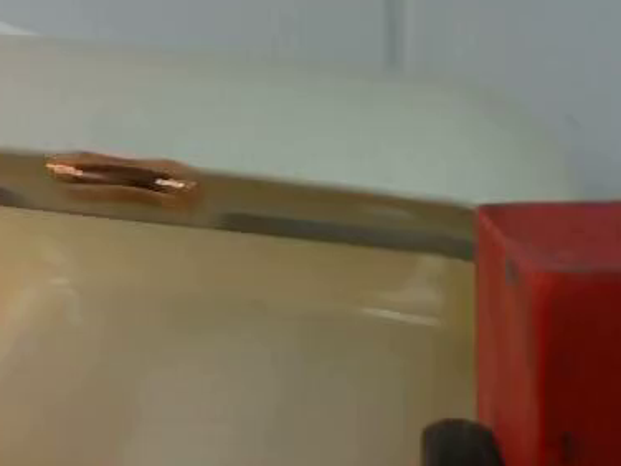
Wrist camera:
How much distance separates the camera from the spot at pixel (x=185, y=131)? 552 mm
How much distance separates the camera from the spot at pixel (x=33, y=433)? 563 mm
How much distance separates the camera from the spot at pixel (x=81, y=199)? 385 mm
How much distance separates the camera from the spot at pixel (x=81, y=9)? 702 mm
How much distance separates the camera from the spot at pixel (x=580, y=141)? 588 mm
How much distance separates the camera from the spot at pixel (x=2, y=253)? 579 mm
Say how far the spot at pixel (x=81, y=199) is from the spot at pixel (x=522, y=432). 311 mm
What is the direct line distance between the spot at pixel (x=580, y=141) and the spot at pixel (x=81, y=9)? 352 mm
